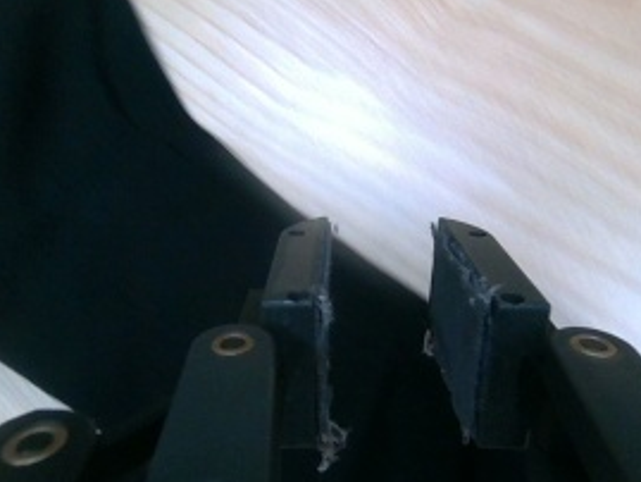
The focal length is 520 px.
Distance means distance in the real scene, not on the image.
| distance the spot at pixel (606, 130) to the spot at pixel (22, 68) | 21.2 centimeters |
| dist the spot at pixel (301, 242) to the spot at pixel (315, 5) | 13.7 centimeters |
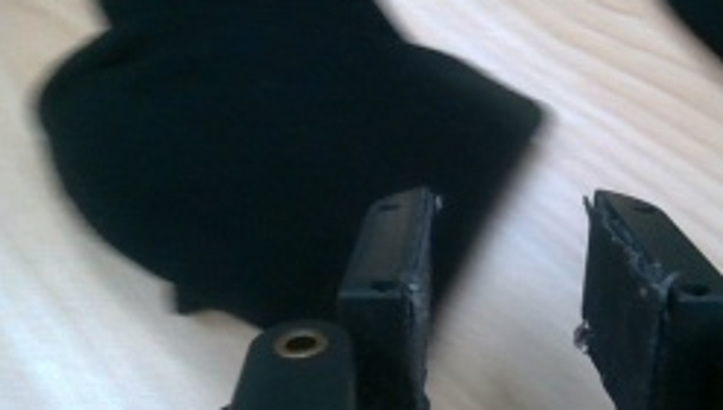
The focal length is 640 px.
| distance the spot at pixel (452, 168) to the spot at pixel (162, 39) | 9.0 centimeters |
| dist the spot at pixel (674, 203) to the spot at pixel (109, 71) | 15.3 centimeters |
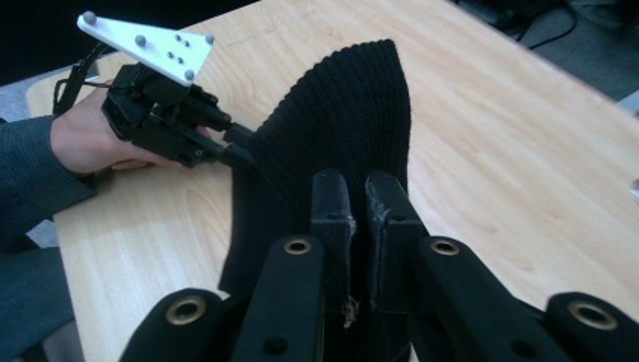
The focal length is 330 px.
| distance the spot at pixel (55, 293) to the spot at pixel (64, 347) | 4.9 centimeters |
| dist the spot at pixel (244, 34) to the spot at pixel (118, 241) | 33.3 centimeters |
